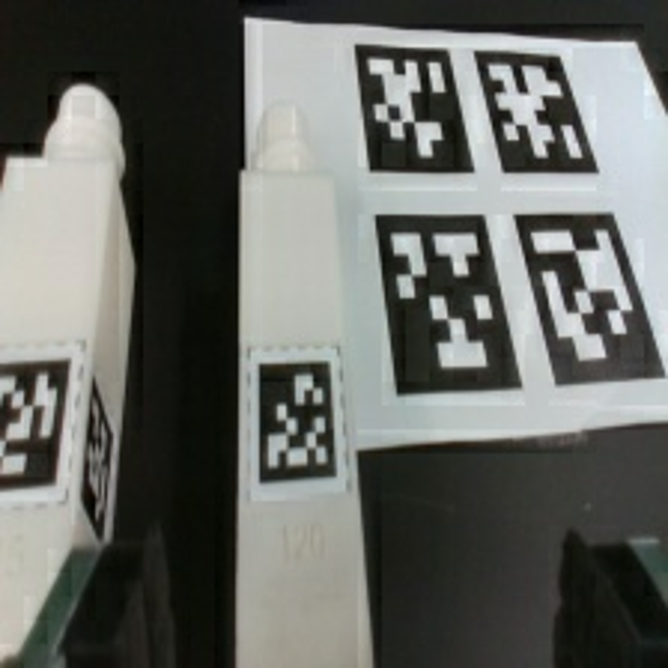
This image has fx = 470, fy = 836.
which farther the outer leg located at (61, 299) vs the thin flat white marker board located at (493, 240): the thin flat white marker board
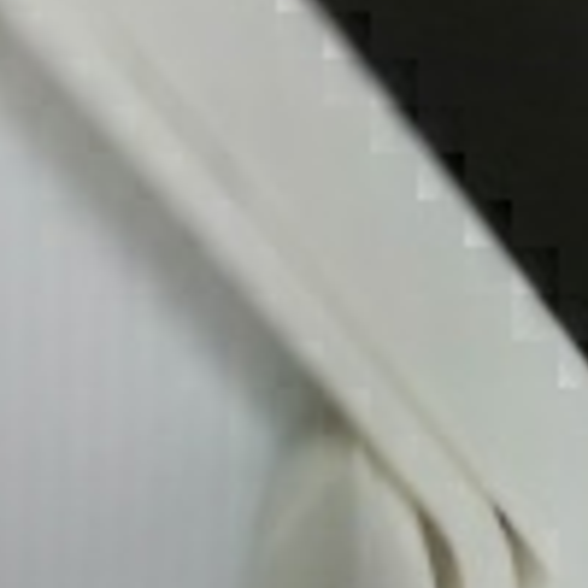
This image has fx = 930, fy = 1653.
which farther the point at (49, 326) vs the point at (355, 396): the point at (49, 326)
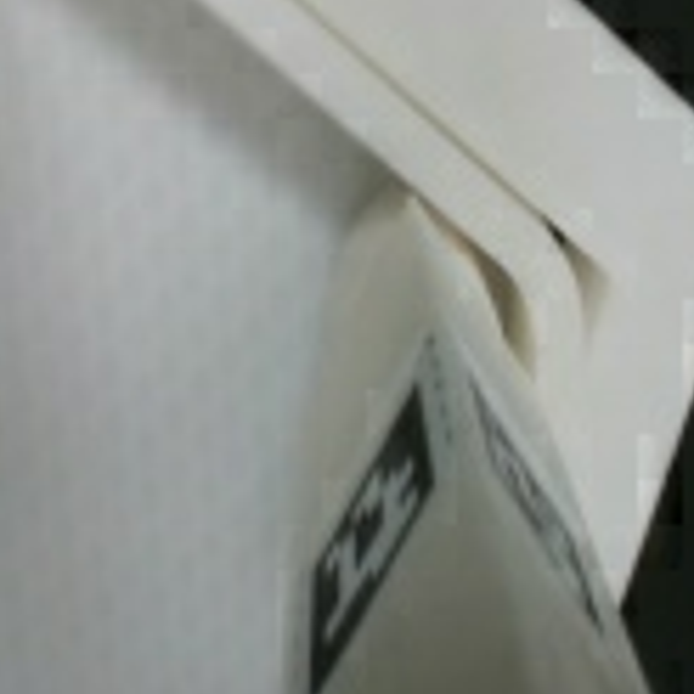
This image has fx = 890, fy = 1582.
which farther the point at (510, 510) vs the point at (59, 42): the point at (59, 42)
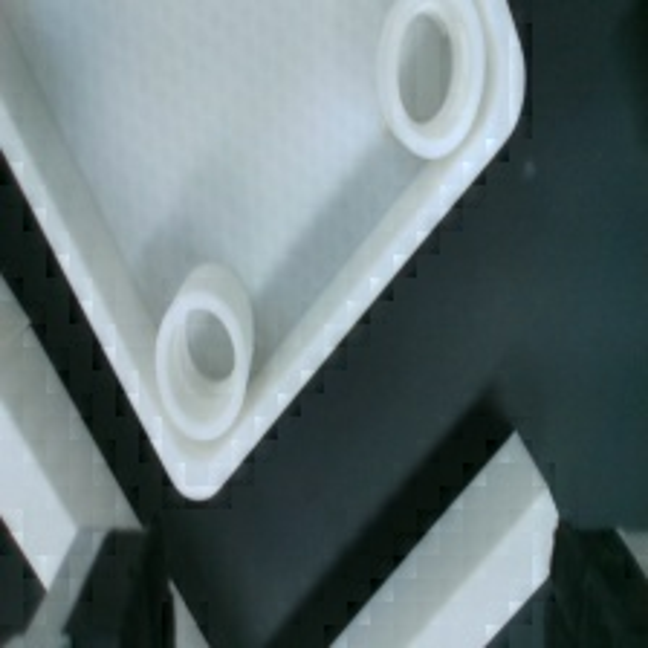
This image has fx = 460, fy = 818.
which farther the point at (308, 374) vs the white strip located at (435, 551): the white strip located at (435, 551)
